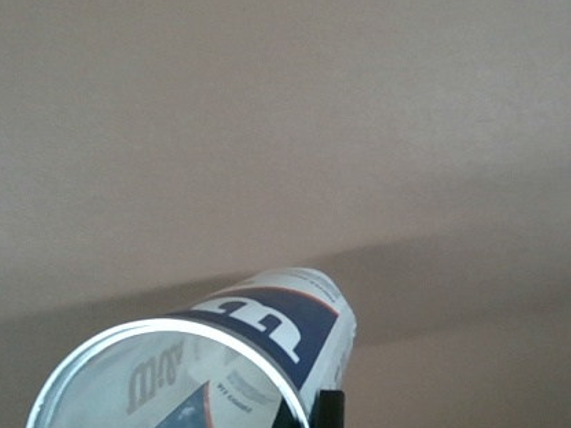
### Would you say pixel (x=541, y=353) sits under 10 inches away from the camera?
no

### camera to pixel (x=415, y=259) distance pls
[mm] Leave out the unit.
400

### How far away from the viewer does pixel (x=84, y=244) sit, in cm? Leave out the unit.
38.2

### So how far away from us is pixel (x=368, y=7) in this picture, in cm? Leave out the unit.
39.1

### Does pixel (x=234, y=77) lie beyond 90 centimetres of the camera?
no

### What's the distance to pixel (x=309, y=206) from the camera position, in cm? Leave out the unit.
39.3

